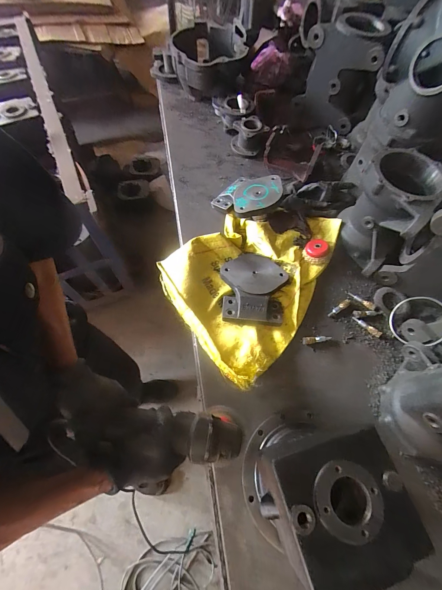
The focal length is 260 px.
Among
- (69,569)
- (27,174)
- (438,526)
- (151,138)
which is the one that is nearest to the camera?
(438,526)

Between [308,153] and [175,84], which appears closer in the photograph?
[308,153]

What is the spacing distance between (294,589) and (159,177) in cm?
164.0

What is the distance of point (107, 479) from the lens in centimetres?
33.8

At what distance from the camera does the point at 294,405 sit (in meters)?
0.553

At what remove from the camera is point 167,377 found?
1222mm

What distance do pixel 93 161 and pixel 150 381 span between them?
1.500 m

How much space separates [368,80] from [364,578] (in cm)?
109.6

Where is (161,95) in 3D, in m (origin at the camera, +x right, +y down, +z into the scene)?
(-0.241, -0.806, 1.064)

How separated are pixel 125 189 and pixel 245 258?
1.155 meters

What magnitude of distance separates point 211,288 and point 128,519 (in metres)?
0.965

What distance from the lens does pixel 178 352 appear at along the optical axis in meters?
1.262

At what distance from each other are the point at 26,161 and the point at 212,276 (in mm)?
701

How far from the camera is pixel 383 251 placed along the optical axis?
65.7 cm

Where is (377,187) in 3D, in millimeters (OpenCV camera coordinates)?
(326, -223, 550)

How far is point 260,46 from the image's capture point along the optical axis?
34.45 inches

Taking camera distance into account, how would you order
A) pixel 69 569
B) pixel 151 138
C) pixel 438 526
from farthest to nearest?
pixel 151 138 > pixel 69 569 > pixel 438 526

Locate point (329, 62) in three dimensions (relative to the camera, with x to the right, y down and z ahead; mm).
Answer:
(318, -681, 772)

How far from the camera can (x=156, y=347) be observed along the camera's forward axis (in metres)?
1.271

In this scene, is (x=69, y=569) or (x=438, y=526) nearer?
(x=438, y=526)

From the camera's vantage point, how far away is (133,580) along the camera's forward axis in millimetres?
901

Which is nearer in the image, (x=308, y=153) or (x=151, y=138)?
(x=308, y=153)

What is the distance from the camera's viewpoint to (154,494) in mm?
1021
